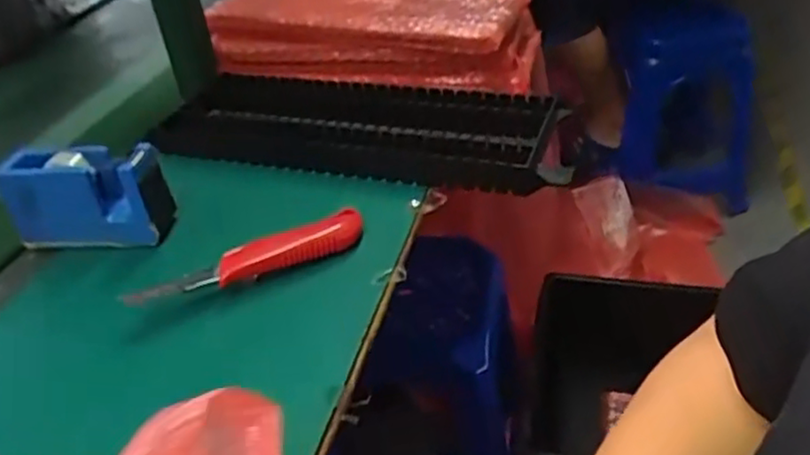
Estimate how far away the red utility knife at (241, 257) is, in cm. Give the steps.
Edge pixels: (124, 303), (363, 222)
Actual span across the line of sight: about 20.0 cm
Span in the image = sqrt((363 - 124)^2 + (303 - 222)^2) = 252 px
Focal length: about 690 px
Depth = focal length * actual span / span in the image = 690 * 20.0 / 252 = 54.8 cm
